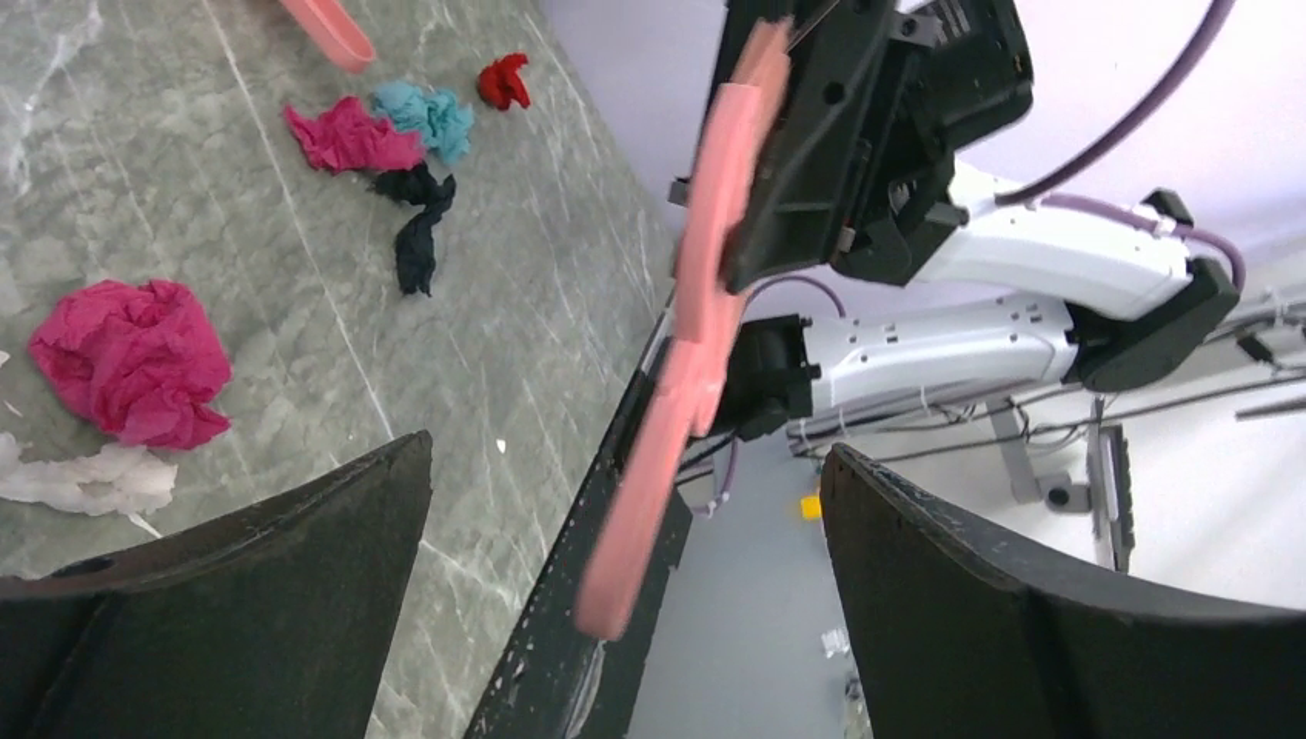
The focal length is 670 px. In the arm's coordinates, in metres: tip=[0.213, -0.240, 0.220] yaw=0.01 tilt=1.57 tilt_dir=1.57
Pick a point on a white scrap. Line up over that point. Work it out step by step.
White scrap: at (120, 481)
Spot straight below the gripper: (162, 617)
Gap right in the image ≈ -0.038 m
Gap up in the image ≈ 0.033 m
Image right, in the arm's axes = (cos(yaw), sin(yaw)) = (cos(0.01), sin(0.01)) = (1.000, 0.010)
Image up, in the arm's axes = (-sin(yaw), cos(yaw)) = (-0.010, 1.000)
Move = gap right · image right + gap up · image up = -0.038 · (1.000, 0.010) + 0.033 · (-0.010, 1.000) = (-0.038, 0.033) m
Target = tip + move = (0.213, -0.240) + (-0.038, 0.033) = (0.175, -0.207) m
Distance to move = √((-0.038)² + 0.033²) = 0.050 m
Lined up to begin with (within 0.02 m)? 0.050 ≥ 0.02, so no
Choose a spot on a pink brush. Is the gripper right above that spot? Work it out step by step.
Pink brush: at (741, 119)
Spot straight below the gripper: (162, 617)
Gap right in the image ≈ -0.008 m (measured in the arm's xy plane; from this camera angle, the point appears right of the landing spot)
Gap up in the image ≈ 0.088 m
Image right, in the arm's axes = (cos(yaw), sin(yaw)) = (cos(0.01), sin(0.01)) = (1.000, 0.010)
Image up, in the arm's axes = (-sin(yaw), cos(yaw)) = (-0.010, 1.000)
Move = gap right · image right + gap up · image up = -0.008 · (1.000, 0.010) + 0.088 · (-0.010, 1.000) = (-0.009, 0.088) m
Target = tip + move = (0.213, -0.240) + (-0.009, 0.088) = (0.204, -0.152) m
Distance to move = √((-0.009)² + 0.088²) = 0.088 m
Lined up (within 0.02 m)? 0.088 ≥ 0.02, so no
